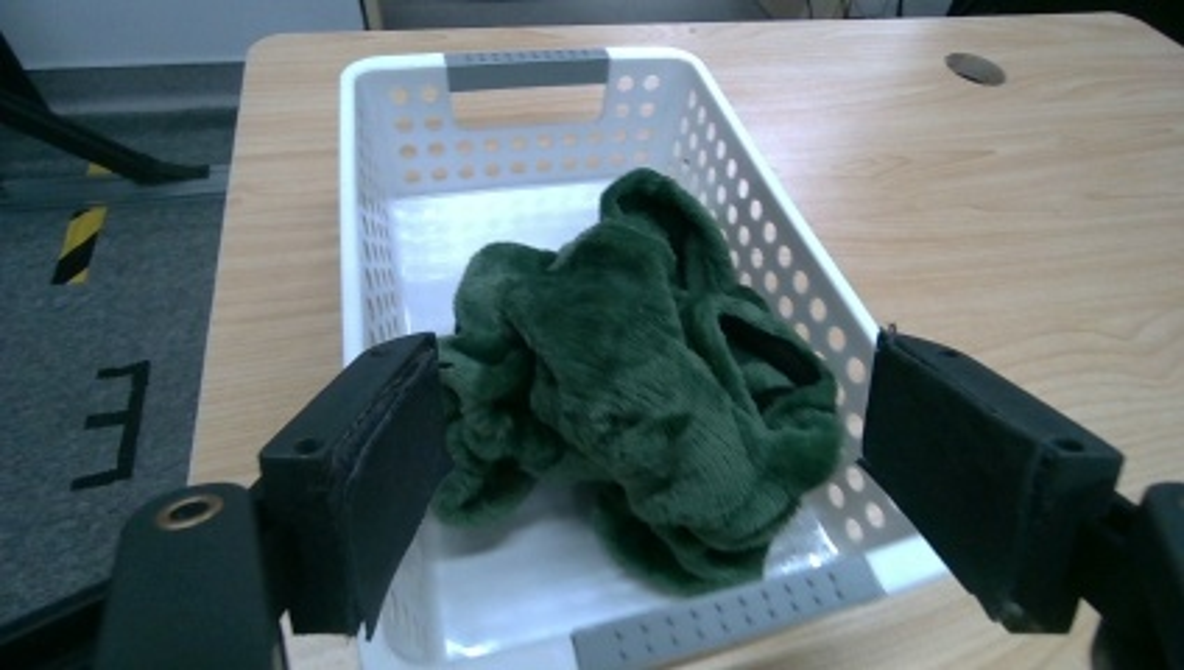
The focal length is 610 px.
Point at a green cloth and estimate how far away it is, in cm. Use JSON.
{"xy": [635, 383], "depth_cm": 17.5}
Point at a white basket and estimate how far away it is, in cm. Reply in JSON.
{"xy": [506, 593], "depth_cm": 21.3}
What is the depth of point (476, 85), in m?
0.290
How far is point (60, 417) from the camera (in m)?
0.882
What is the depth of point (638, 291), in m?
0.205
